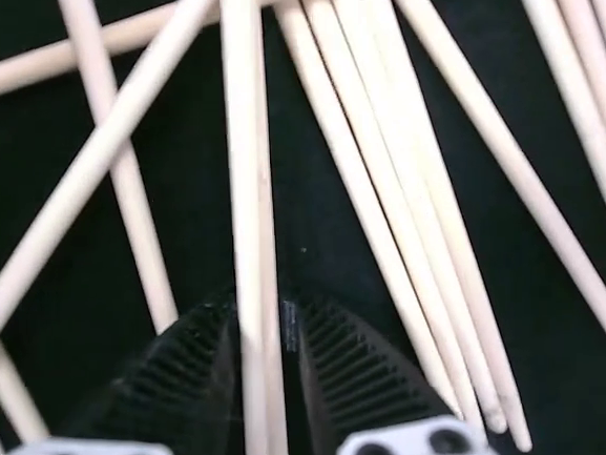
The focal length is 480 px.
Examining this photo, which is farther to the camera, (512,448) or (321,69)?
(512,448)

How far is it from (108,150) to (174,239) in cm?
2.5

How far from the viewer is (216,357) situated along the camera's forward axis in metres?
0.099

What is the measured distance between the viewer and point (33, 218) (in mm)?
112

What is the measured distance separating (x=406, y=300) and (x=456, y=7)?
0.070 meters

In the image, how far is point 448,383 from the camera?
129mm

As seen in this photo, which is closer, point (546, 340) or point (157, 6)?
point (157, 6)

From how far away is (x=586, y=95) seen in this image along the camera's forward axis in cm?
11.4

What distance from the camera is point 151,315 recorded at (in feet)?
0.394

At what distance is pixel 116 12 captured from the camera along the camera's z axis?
0.102 metres

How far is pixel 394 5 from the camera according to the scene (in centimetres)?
10.8

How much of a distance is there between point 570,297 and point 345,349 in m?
0.069

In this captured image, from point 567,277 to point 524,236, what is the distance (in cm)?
1.8

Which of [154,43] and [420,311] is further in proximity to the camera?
[420,311]

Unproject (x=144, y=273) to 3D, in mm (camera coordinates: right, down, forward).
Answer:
(-38, 11, 115)

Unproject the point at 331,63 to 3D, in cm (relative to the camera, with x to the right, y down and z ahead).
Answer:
(0.6, -3.7, 10.7)

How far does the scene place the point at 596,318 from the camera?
13.1 centimetres

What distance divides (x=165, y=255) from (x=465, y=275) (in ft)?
0.249

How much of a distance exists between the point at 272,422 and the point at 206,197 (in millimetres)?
61

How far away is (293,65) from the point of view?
108 mm

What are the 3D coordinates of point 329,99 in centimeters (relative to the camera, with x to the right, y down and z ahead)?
(0.6, -2.9, 10.9)
